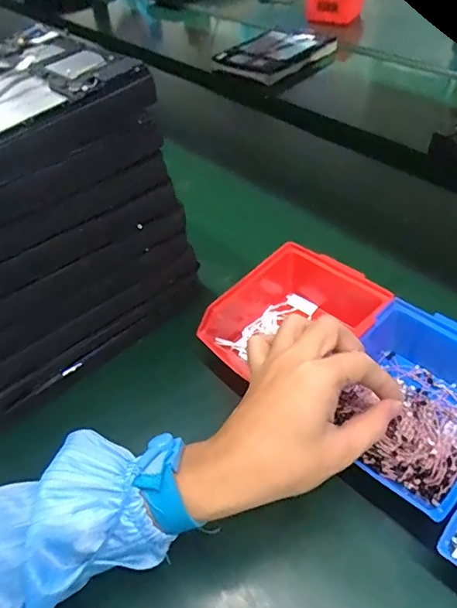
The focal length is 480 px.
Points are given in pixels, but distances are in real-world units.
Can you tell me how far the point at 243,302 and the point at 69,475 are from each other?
10.18 inches

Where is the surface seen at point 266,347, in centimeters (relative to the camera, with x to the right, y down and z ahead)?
(2.7, 3.1, 34.5)

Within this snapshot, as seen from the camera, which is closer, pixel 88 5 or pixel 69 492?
pixel 69 492

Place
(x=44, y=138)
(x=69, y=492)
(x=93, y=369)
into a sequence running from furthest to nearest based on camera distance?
(x=93, y=369), (x=44, y=138), (x=69, y=492)

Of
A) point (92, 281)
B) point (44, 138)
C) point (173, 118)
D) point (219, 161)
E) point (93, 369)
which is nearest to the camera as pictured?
point (44, 138)

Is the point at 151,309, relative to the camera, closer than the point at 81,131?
No

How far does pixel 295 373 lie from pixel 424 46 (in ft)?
7.541

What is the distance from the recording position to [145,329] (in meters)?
0.480

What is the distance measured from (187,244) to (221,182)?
1.127ft

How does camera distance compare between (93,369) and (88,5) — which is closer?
(93,369)

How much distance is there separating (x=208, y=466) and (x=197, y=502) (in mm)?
21

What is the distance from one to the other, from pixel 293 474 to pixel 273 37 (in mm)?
963

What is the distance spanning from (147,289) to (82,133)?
163 mm

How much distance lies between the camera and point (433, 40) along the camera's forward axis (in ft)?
6.850

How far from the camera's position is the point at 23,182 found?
316mm

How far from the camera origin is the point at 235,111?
79.8cm

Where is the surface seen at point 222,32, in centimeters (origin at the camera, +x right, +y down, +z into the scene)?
(-2.0, -92.6, 163.3)

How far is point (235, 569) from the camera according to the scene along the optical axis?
33.6 centimetres

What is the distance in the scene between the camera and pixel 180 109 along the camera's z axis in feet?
2.346

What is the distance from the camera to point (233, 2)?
147.8 cm

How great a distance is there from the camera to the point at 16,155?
0.305 meters

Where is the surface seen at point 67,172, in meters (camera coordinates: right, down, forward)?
(-0.112, -0.092, 0.334)

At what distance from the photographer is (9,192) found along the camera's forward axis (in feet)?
1.030
